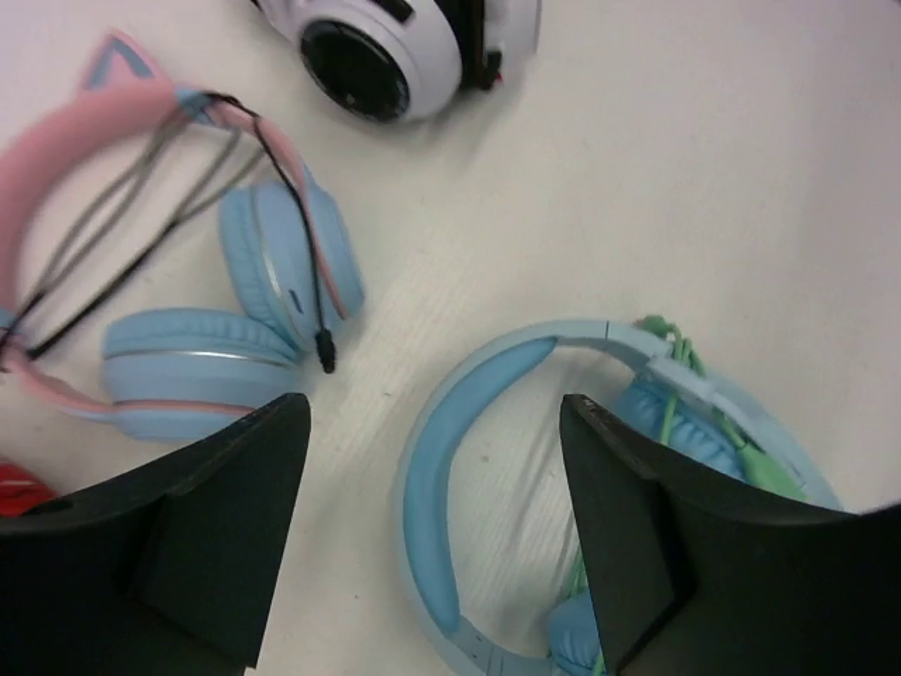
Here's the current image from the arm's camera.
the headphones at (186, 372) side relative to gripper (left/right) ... Left
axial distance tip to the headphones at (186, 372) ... 5 centimetres
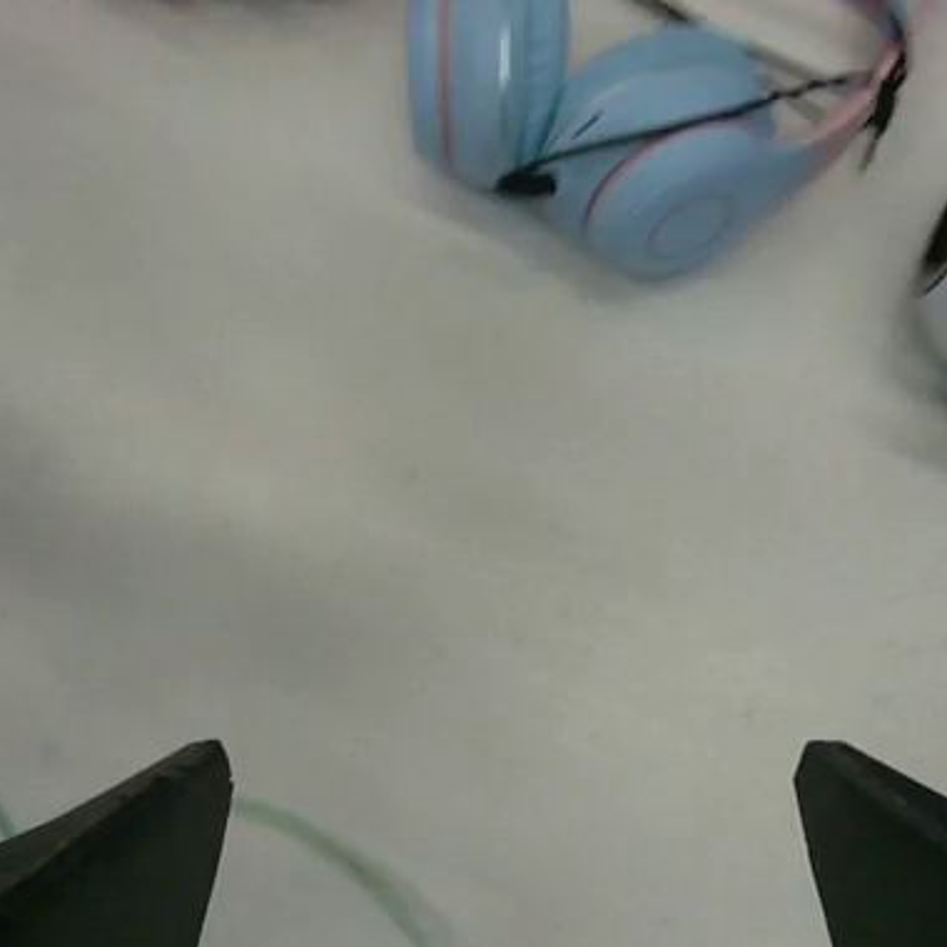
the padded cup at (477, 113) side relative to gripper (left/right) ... Left
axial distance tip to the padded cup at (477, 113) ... 26 centimetres
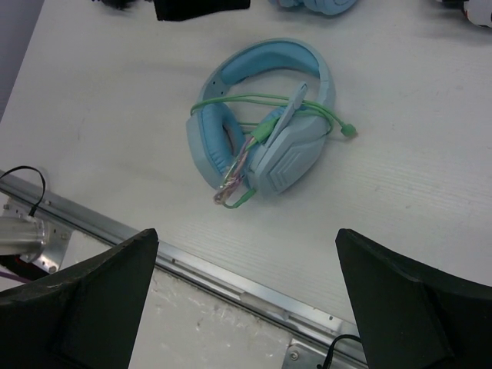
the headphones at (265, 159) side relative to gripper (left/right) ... Right
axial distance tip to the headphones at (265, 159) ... 15 centimetres
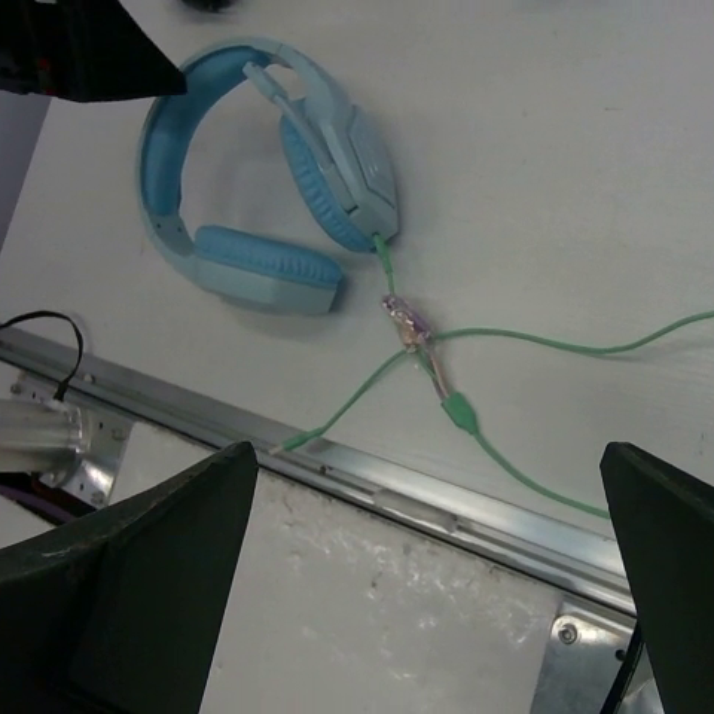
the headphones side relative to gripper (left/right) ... Left
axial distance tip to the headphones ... 28 centimetres
